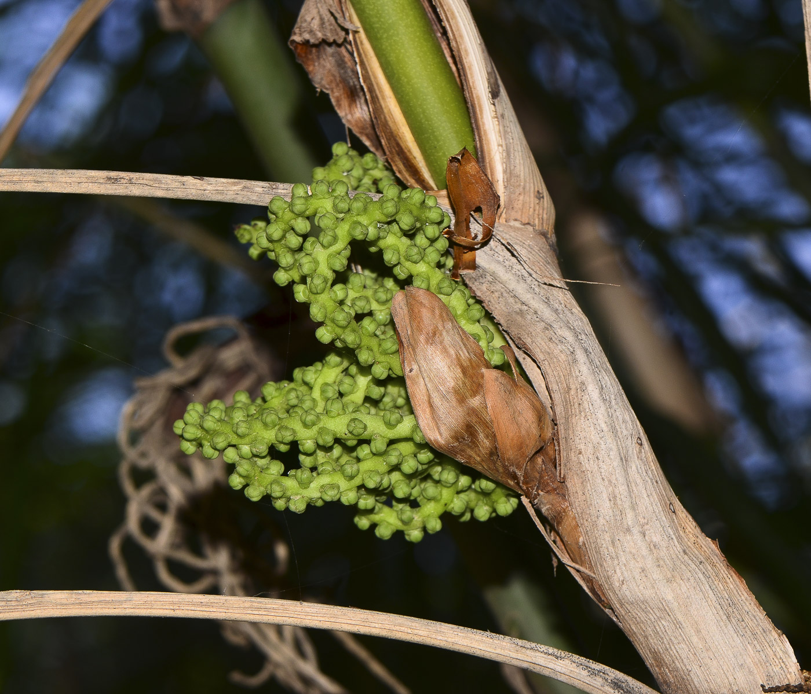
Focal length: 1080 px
Query: Find the depth of the papery brown husk at x=482, y=411. (in inches) Round it.
Result: 7 in
Query: Less than 4 in between the lens and the green flower bud cluster at x=359, y=370?
Result: No
Query: Kindly provide the distance between the green flower bud cluster at x=359, y=370 and pixel x=429, y=112. (in inches) Round it.
Result: 2 in
